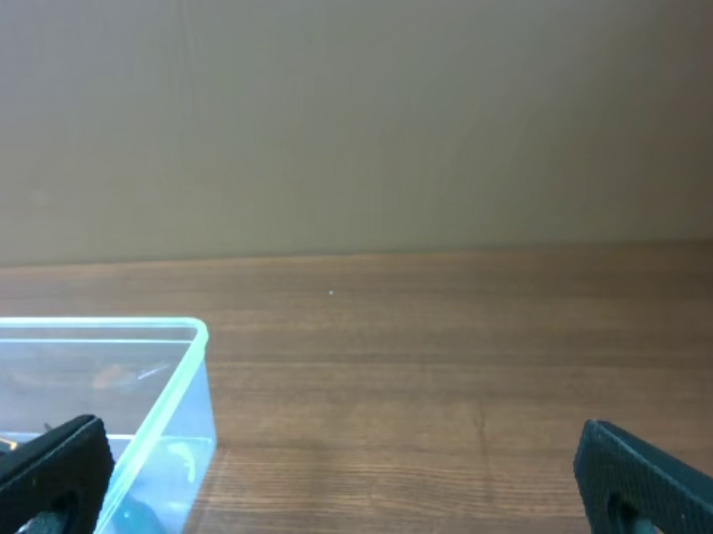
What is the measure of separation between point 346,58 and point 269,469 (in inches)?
17.18

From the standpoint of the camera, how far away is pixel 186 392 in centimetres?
26.0

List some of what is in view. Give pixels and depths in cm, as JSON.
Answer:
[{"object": "beige wall", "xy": [349, 120], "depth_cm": 57.6}]

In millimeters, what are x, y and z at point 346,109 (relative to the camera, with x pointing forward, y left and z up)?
(569, 12, 187)

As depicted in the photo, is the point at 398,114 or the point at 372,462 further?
the point at 398,114

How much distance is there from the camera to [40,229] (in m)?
0.652

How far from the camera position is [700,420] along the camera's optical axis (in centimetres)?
34.5

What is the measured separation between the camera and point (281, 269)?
61.0 cm

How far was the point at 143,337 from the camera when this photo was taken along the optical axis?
315 millimetres

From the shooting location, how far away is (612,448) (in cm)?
8.5

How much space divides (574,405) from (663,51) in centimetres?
41.8

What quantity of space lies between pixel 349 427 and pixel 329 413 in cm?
2.4

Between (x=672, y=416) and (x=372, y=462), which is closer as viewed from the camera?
(x=372, y=462)

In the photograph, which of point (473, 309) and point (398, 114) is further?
point (398, 114)

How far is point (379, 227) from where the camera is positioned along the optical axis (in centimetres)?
63.4

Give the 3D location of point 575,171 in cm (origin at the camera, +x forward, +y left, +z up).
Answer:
(59.3, -26.7, 11.7)

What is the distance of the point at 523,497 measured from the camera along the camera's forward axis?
0.297 metres

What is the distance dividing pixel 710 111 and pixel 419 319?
0.421 m
